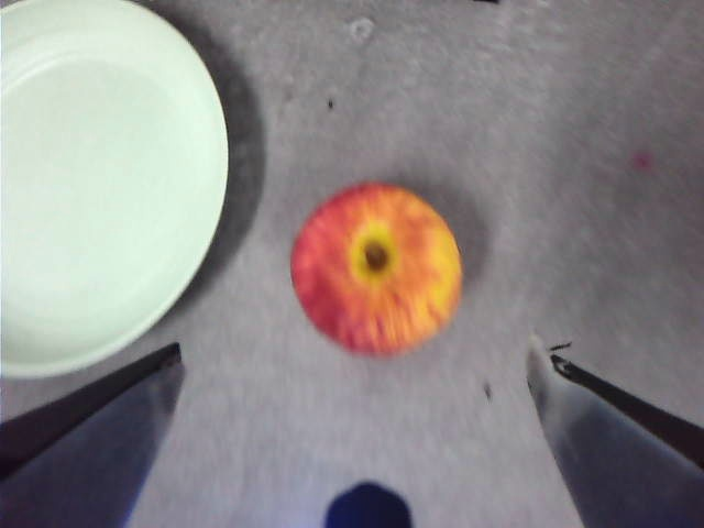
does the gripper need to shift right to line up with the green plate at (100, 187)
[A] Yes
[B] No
[B]
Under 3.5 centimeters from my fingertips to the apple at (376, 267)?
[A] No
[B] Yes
[A]
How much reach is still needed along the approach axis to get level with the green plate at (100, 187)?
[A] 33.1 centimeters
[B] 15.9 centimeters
[B]
